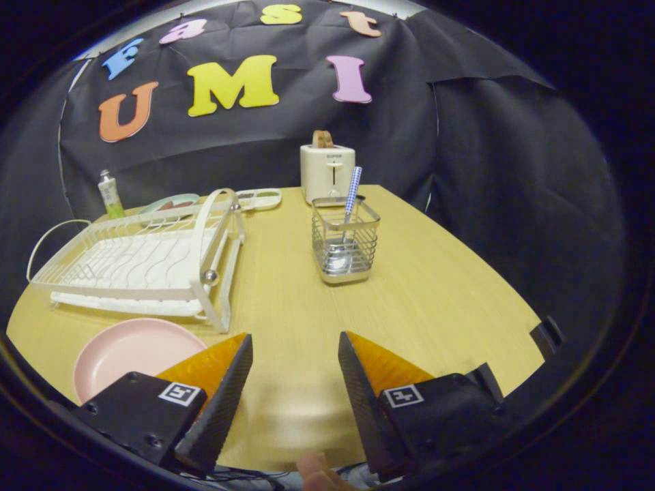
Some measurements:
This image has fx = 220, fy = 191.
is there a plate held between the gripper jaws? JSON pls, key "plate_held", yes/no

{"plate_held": "no"}

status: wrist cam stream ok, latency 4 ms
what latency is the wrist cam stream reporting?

The wrist cam stream is reporting a latency of 4 ms.

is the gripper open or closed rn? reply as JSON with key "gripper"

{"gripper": "open"}

please estimate depth for the cream toaster located at x=326, y=173
I need it in centimetres. Tell me briefly.

Maybe 47.8 centimetres.

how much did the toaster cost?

Can't tell from the photo

